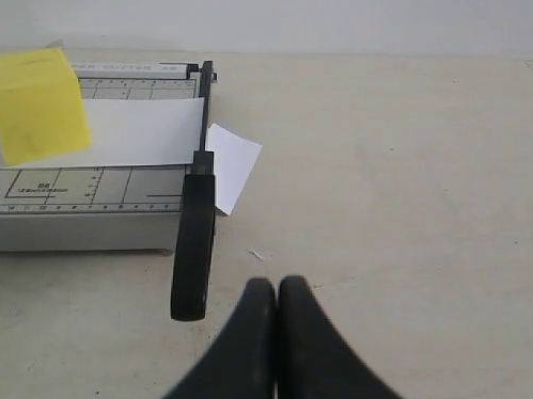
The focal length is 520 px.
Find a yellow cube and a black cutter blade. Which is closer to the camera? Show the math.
Yellow cube: pixel (33, 105), depth ≈ 37.1 cm
Black cutter blade: pixel (194, 228), depth ≈ 28.5 cm
Comparison: 28.5 < 37.1
Closer to the camera: black cutter blade
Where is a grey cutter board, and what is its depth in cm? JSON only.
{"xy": [56, 202], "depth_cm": 35.8}
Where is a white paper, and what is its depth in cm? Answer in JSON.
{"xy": [138, 132], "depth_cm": 43.2}
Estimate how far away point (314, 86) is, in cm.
59.6
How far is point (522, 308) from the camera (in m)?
0.35
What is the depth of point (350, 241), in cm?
39.2
